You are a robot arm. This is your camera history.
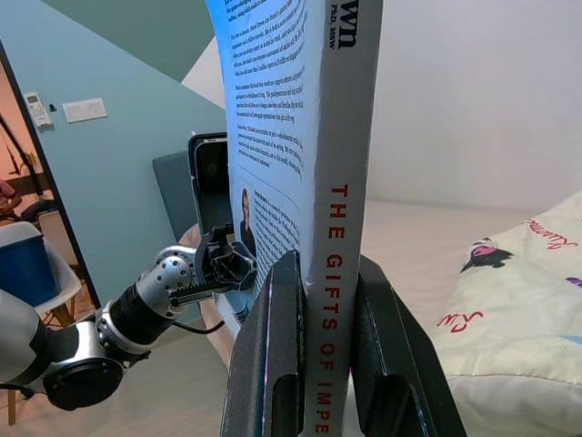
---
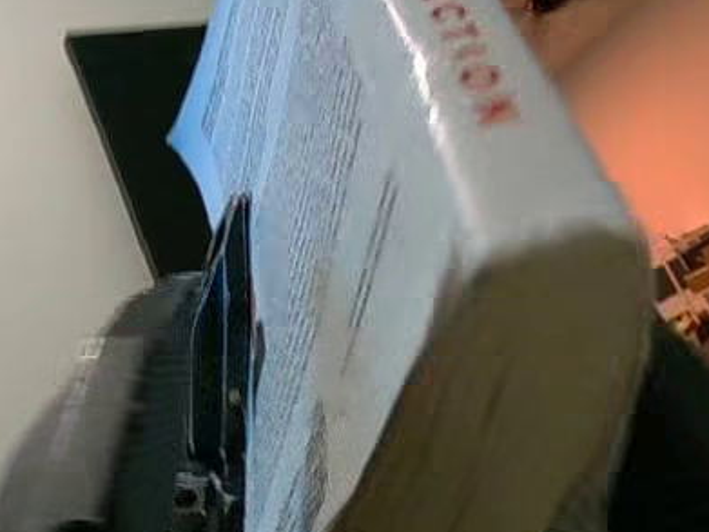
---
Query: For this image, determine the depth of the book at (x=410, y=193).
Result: That's 6.6 cm.
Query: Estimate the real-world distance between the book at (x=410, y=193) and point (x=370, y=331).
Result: The distance is about 1.5 cm.
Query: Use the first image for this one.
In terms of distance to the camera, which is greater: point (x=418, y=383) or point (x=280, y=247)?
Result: That's point (x=280, y=247).
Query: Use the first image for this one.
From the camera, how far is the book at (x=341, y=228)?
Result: Roughly 7.3 cm.
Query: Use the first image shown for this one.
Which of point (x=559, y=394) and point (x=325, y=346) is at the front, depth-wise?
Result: Point (x=325, y=346) is in front.
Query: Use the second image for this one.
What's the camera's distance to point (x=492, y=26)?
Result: Its depth is about 6.6 cm.
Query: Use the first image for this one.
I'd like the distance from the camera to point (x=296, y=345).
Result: I'd say 6.7 cm.
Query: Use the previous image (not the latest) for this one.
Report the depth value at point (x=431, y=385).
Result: It's about 6.4 cm away.
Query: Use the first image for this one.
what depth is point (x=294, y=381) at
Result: It's roughly 6.4 cm from the lens.
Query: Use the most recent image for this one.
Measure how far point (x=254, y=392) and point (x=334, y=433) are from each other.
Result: Estimated: 3.7 cm.
